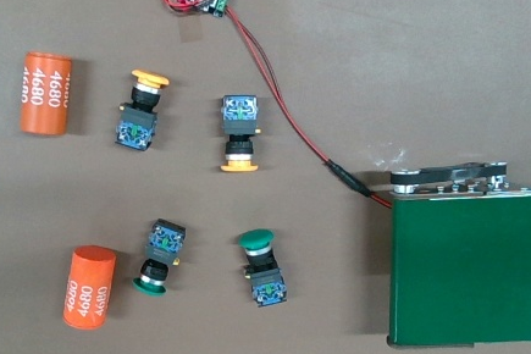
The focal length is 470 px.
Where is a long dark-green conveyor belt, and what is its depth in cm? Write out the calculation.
Pixel: (492, 264)
Edges: (488, 162), (488, 342)
Apparent size = 342 - 162 = 180 px
True size: about 17.6 cm
Depth = focal length * true size / apparent size = 470 * 17.6 / 180 = 46.0 cm
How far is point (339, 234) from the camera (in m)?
0.523
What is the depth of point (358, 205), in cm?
51.5
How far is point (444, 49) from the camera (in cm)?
48.0
